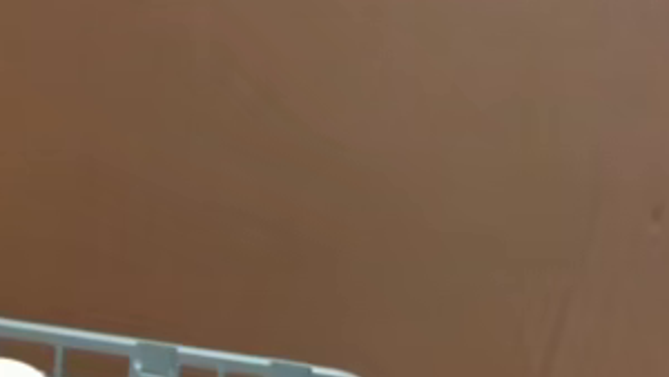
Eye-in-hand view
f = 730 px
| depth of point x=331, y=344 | 62.5 centimetres |
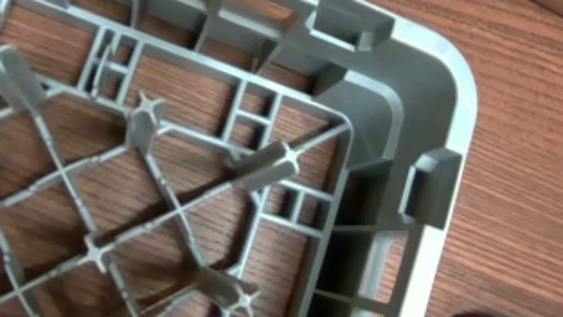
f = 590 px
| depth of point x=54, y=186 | 27.0 centimetres |
